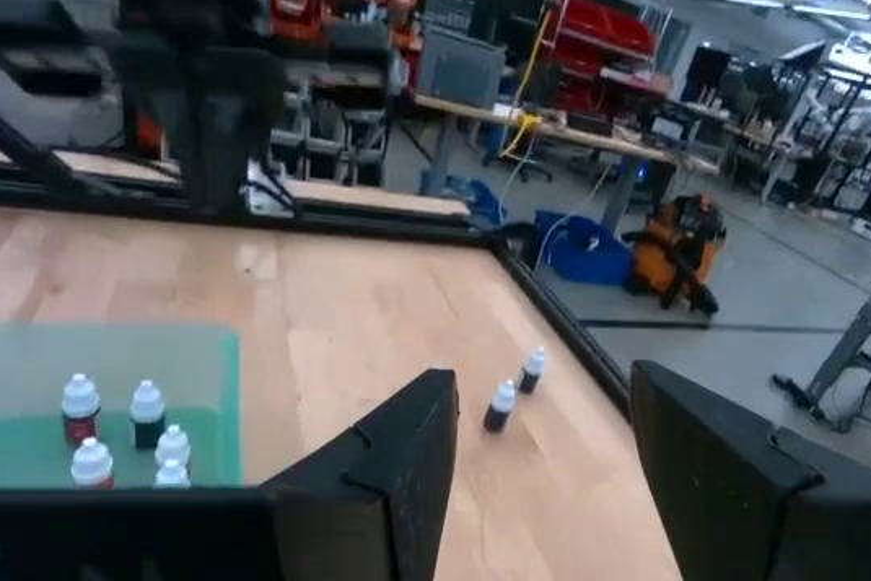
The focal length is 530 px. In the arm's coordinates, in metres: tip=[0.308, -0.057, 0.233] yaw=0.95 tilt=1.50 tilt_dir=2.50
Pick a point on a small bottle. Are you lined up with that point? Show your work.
Small bottle: pixel (91, 458)
Spot straight below the gripper: below the image
Error right in the image ≈ -0.185 m
Error up in the image ≈ 0.123 m
Image right, in the arm's axes = (cos(yaw), sin(yaw)) = (cos(0.95), sin(0.95)) = (0.582, 0.813)
Image up, in the arm's axes = (-sin(yaw), cos(yaw)) = (-0.813, 0.582)
Move = error right * image right + error up * image up = -0.185 * (0.582, 0.813) + 0.123 * (-0.813, 0.582) = (-0.208, -0.079) m
Target = tip + move = (0.308, -0.057) + (-0.208, -0.079) = (0.100, -0.136) m
Length of the move = sqrt((-0.208)^2 + (-0.079)^2) = 0.222 m
Lined up (within 0.02 m)? 0.222 >= 0.02, so no
